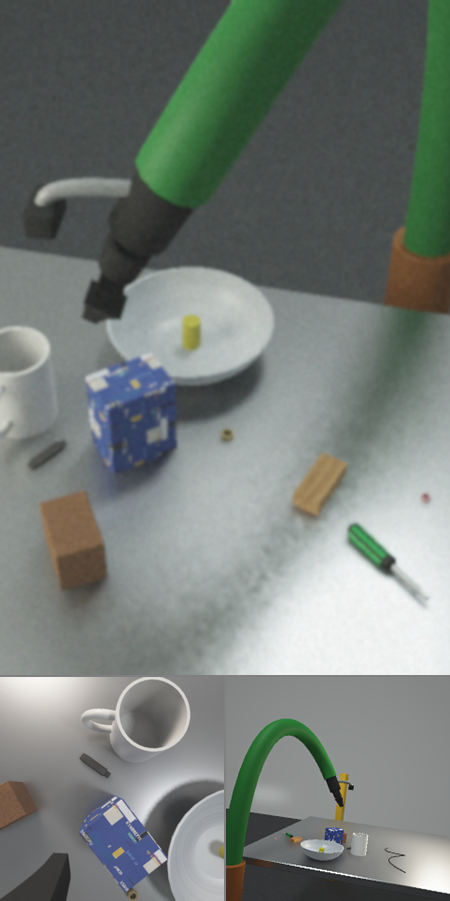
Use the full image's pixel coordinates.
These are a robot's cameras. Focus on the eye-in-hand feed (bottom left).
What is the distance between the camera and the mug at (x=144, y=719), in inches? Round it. Depth: 12 inches.
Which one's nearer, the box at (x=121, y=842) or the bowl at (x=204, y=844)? It looks like the box is nearer.
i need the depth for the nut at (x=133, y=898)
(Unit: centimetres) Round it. 29 centimetres.
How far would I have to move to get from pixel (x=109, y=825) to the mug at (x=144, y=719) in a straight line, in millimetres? Around 168 millimetres.
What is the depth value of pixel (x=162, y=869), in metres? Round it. About 0.30 metres from the camera.
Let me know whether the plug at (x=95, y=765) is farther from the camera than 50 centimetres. No.
